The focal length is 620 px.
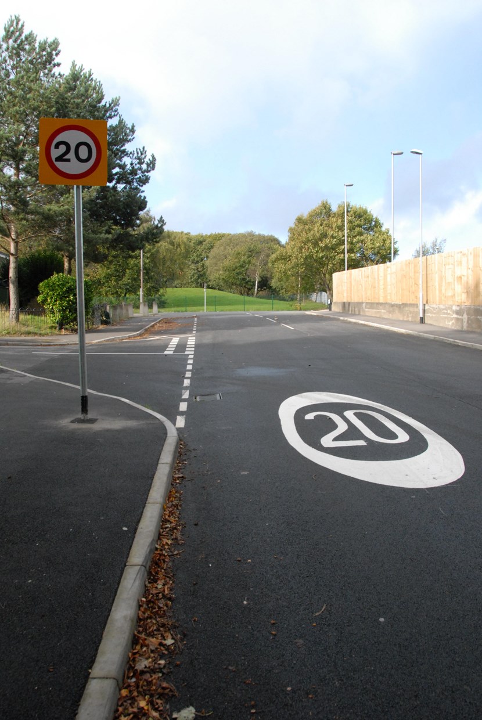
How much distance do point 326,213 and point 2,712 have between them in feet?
246

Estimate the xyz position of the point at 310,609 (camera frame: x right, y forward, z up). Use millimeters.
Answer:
(376, 3367, -1350)

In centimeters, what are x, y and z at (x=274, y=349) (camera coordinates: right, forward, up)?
(100, 1855, 30)

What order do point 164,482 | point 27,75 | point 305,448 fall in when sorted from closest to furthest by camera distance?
point 164,482 → point 305,448 → point 27,75

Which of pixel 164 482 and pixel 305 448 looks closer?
pixel 164 482

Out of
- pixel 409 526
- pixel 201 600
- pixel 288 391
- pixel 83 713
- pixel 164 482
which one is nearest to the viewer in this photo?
pixel 83 713

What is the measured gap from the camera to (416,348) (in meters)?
18.4

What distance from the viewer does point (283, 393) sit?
10.6 metres

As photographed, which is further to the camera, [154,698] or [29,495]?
[29,495]

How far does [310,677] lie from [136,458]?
3735mm

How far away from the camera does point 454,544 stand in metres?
4.18

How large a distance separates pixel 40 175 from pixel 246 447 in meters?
3.89

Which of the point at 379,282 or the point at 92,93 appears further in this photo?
the point at 379,282

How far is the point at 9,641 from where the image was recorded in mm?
2938

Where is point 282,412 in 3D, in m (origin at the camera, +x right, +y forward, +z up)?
(0.60, 8.91, -0.75)

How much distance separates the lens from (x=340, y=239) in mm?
68875

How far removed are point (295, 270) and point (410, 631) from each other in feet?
227

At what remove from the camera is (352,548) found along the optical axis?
415cm

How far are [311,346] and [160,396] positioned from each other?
9.34 meters

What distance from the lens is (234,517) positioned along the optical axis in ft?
15.6

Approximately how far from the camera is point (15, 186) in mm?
25672

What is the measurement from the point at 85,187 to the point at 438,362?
67.8 feet

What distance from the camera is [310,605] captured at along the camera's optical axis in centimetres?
340
